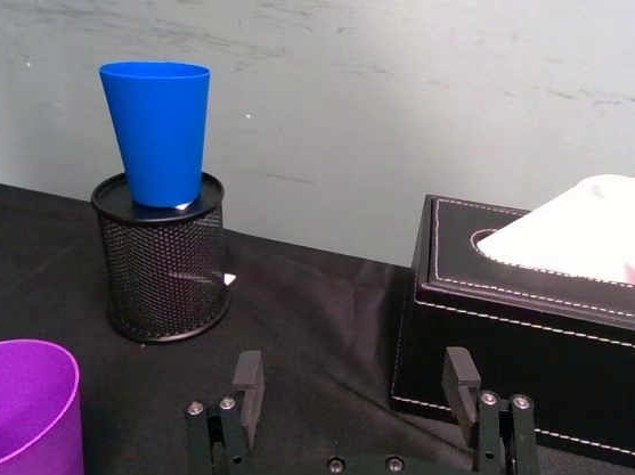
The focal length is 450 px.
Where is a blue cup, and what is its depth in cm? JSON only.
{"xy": [159, 131], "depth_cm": 25.6}
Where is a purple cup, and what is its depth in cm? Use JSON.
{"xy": [8, 415], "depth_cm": 20.0}
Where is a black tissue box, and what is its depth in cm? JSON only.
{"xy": [550, 333], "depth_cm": 22.2}
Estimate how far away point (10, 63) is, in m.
0.77
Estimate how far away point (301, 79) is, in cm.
63.7
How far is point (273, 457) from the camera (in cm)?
23.8
